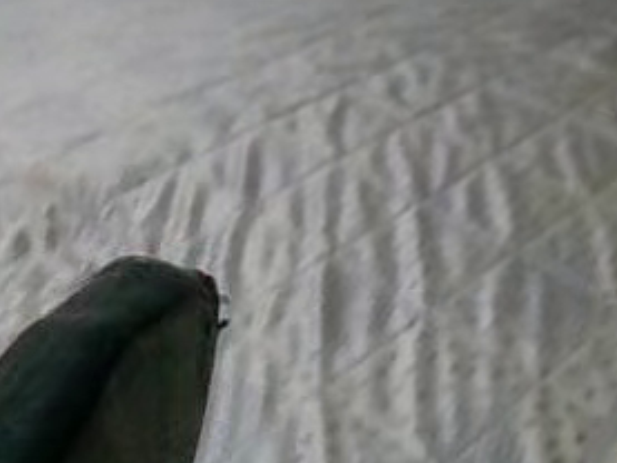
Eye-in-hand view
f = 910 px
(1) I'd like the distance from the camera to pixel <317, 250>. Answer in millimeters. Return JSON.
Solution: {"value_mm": 693}
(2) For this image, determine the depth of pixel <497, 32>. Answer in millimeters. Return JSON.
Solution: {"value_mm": 936}
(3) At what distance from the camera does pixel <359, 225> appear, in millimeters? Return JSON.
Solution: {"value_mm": 712}
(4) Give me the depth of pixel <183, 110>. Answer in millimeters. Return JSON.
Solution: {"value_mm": 872}
